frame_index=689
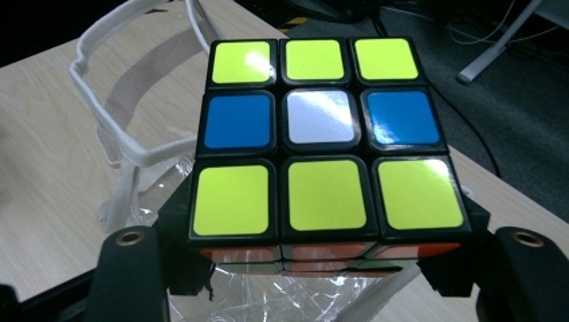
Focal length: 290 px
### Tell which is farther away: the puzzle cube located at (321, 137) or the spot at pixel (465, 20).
the spot at pixel (465, 20)

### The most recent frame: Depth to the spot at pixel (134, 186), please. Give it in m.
about 0.157 m

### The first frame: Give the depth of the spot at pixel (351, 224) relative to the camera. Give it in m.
about 0.064 m

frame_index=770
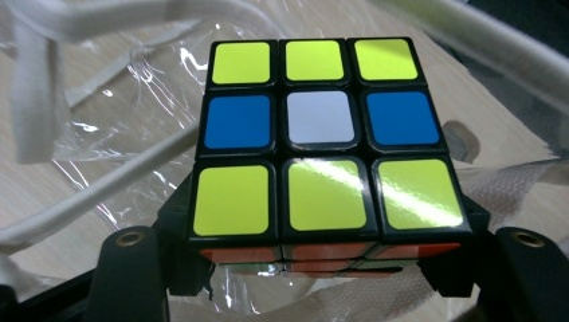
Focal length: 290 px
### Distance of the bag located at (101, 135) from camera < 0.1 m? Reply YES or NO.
NO

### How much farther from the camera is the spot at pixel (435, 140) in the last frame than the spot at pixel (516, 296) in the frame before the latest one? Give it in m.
0.020 m

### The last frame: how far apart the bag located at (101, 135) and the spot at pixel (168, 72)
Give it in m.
about 0.076 m

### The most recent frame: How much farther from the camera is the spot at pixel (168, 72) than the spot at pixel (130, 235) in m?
about 0.189 m

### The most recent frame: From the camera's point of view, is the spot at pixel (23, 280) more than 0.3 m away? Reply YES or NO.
NO

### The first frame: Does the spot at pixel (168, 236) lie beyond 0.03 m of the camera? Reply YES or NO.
YES

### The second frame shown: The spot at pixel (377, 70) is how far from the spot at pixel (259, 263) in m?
about 0.064 m

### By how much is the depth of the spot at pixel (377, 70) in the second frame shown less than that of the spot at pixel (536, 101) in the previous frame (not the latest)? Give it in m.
1.388 m

